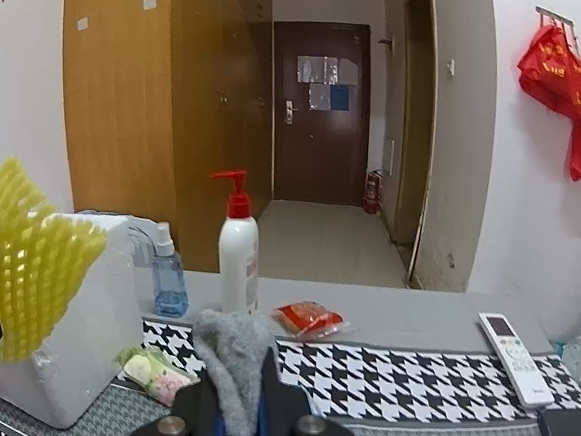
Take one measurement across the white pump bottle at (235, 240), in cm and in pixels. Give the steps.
Actual size ≈ 4.7 cm
Edge pixels: (218, 242), (258, 239)
Size in the image = √((258 − 218)² + (242 − 239)²) = 40 px
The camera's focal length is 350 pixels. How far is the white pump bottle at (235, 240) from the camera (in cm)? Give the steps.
Depth = focal length × actual size ÷ size in the image = 350 × 4.7 ÷ 40 = 41.1 cm
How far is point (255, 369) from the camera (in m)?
0.093
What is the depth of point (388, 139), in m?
3.080
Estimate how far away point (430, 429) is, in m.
0.281
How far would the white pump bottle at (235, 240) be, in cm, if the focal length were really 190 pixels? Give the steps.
Depth = focal length × actual size ÷ size in the image = 190 × 4.7 ÷ 40 = 22.3 cm
